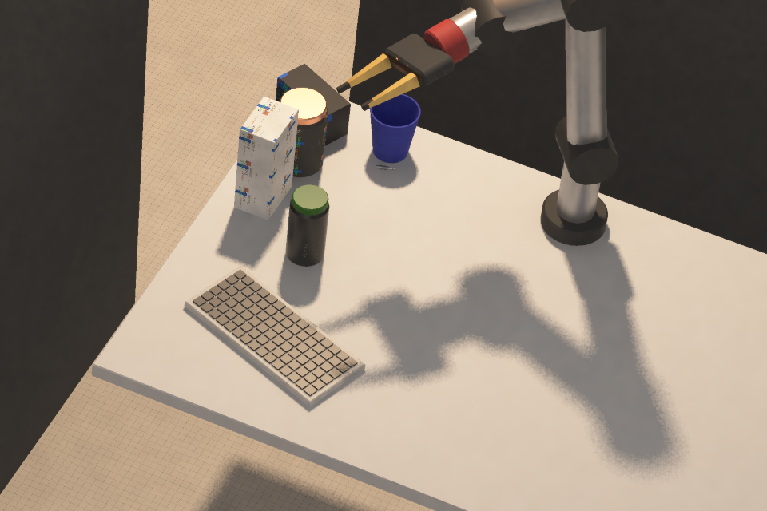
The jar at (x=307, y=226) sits 5.51 meters from the camera.
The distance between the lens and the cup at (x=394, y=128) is 5.70 meters.
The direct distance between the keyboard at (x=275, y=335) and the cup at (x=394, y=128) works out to 0.48 meters.
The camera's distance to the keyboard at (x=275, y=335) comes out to 5.45 meters.
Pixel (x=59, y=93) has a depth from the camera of 5.68 meters.
